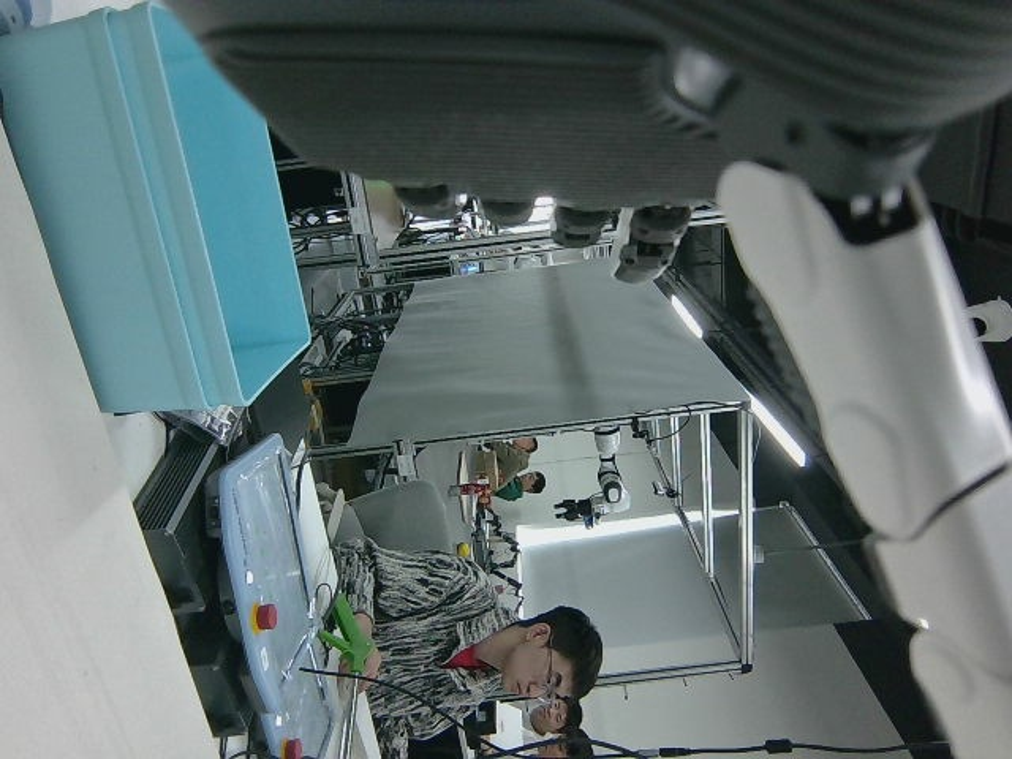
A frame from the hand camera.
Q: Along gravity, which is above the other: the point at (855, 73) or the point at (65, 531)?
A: The point at (855, 73) is higher.
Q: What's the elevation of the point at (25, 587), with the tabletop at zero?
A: It's 0.0 cm up.
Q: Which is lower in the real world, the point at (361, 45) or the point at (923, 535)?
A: The point at (361, 45) is lower.
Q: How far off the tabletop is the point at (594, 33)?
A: It's 35.0 cm up.
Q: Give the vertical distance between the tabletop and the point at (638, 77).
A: Its height is 35.5 cm.
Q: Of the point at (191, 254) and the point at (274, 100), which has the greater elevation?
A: The point at (274, 100) is higher.
